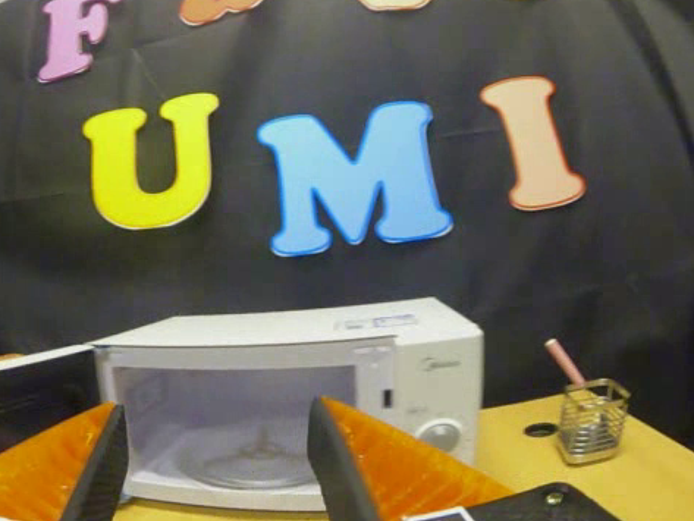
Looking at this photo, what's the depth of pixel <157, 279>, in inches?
The camera is 34.9 inches from pixel <157, 279>.
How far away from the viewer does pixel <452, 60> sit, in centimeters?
It's 86.4 centimeters away.
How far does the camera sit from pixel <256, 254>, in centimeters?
Looks like 87.6 centimeters.
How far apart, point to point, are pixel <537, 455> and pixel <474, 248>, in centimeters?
I get 42.7 centimeters.
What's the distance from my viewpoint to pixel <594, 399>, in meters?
About 0.549 meters.
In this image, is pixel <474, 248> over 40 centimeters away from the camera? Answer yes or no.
yes
